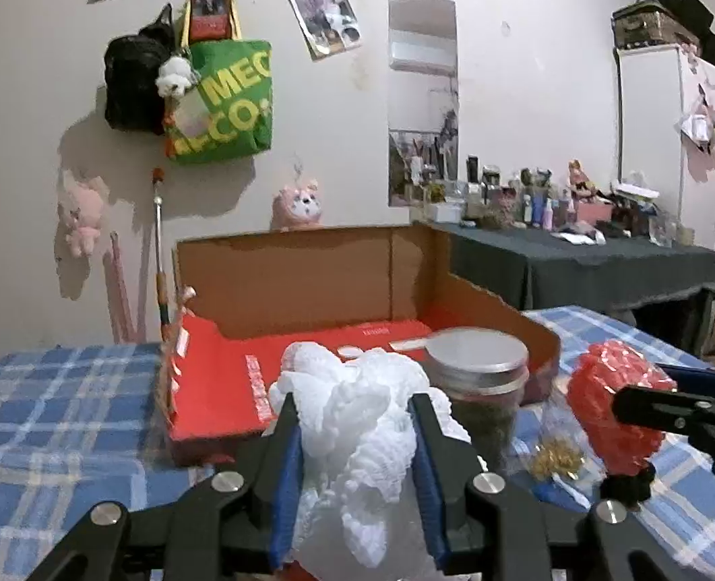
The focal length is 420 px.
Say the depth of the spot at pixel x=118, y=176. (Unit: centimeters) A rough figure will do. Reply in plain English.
The z-distance from the camera to the spot at pixel x=118, y=176 is 120 cm.
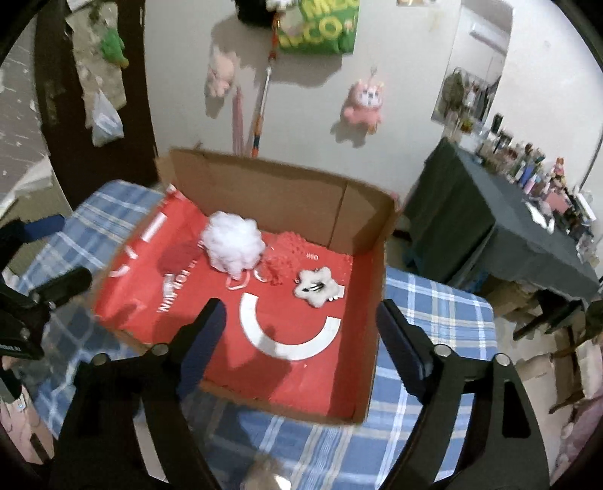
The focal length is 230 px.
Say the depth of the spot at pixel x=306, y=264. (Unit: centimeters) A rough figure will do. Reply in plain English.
The z-distance from the camera to the spot at pixel x=306, y=264 is 36 cm.
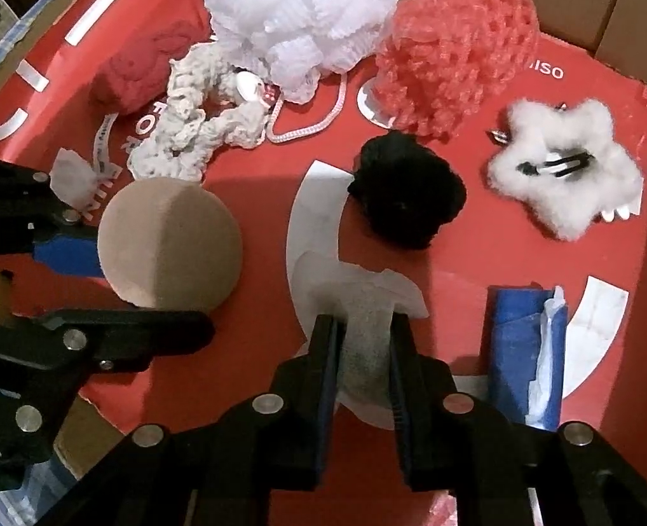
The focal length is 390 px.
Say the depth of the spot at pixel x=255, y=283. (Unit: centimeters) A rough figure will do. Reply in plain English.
The z-distance from the camera to the spot at pixel x=255, y=283 is 15 cm.
